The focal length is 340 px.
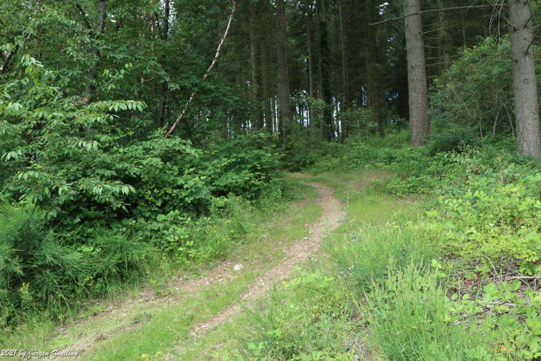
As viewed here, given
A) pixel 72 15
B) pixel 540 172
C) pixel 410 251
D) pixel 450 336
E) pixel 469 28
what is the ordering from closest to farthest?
pixel 450 336, pixel 410 251, pixel 540 172, pixel 72 15, pixel 469 28

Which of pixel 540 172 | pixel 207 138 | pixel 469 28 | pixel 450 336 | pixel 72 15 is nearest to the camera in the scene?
pixel 450 336

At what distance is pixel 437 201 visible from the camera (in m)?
6.66

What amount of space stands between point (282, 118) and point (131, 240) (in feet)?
41.5

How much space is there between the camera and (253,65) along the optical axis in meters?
18.0

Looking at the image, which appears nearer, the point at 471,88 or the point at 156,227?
the point at 156,227

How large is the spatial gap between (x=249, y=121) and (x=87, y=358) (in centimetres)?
1056

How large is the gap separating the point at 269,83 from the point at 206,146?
521 inches

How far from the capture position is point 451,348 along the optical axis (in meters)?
2.22

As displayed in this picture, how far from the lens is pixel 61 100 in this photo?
699 centimetres

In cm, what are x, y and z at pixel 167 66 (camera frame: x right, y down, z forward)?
(-332, -370, 1087)

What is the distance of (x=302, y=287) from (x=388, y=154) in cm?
1013

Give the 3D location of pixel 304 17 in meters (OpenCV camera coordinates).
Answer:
(2.54, -12.23, 25.39)

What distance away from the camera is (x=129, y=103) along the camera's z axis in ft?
20.9

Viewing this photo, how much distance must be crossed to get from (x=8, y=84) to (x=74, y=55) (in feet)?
6.41

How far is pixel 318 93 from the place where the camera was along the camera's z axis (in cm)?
2935

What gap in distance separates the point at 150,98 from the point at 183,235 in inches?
226

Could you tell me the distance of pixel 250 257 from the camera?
670cm

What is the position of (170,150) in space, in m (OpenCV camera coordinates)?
(-2.46, -0.75, 8.27)

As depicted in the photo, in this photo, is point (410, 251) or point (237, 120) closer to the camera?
point (410, 251)

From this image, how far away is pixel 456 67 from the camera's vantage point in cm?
1468

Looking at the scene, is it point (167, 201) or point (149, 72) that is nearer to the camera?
point (167, 201)

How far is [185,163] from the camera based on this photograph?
8816mm
